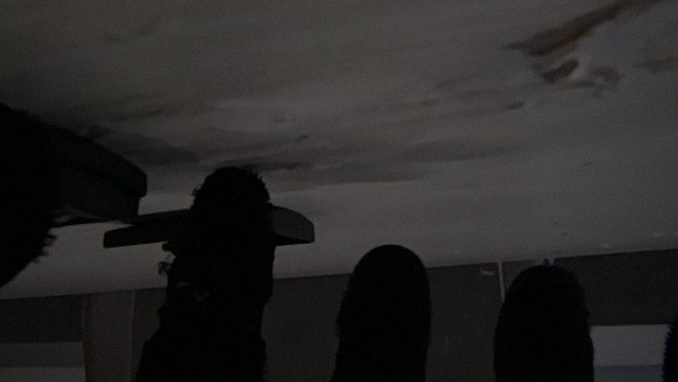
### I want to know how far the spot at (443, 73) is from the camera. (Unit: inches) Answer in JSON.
{"answer_in": 3.9}

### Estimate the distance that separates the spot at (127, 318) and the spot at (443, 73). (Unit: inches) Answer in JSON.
{"answer_in": 23.5}

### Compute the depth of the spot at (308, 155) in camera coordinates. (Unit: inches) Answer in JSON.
{"answer_in": 5.4}

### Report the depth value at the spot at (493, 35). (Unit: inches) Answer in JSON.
{"answer_in": 3.4}

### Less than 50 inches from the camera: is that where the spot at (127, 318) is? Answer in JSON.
{"answer": true}

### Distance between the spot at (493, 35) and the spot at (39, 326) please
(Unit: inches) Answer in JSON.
{"answer_in": 27.1}

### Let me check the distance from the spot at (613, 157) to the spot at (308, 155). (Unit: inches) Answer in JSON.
{"answer_in": 2.5}

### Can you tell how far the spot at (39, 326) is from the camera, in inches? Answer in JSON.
{"answer_in": 26.9}

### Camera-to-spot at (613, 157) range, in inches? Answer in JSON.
{"answer_in": 5.9}

